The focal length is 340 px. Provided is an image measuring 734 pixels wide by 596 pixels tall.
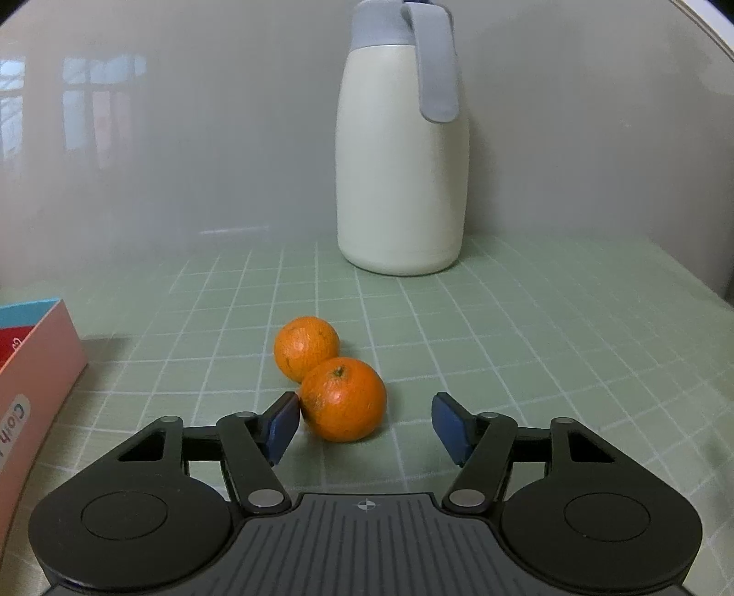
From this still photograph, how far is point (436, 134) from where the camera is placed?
24.1 cm

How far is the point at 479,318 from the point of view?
0.254 m

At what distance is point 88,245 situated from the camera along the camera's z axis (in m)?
0.371

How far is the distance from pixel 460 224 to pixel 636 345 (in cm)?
19.8

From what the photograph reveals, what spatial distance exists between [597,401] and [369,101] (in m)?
0.275

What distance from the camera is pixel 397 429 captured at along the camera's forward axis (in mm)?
168

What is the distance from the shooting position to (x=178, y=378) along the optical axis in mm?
196

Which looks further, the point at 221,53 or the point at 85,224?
the point at 85,224

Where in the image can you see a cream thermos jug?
(400, 151)

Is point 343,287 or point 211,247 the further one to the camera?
point 211,247

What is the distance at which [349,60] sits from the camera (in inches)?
9.39

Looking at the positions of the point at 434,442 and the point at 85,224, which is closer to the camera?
the point at 434,442

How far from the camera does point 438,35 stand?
0.561ft

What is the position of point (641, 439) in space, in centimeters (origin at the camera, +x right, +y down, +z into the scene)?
(16.1, 7.2, 14.3)

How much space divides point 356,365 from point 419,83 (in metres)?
0.184

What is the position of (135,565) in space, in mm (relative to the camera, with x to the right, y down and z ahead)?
(-37, 40, 34)

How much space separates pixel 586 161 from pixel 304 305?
17.19 inches

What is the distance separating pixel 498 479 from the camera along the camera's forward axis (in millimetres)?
66
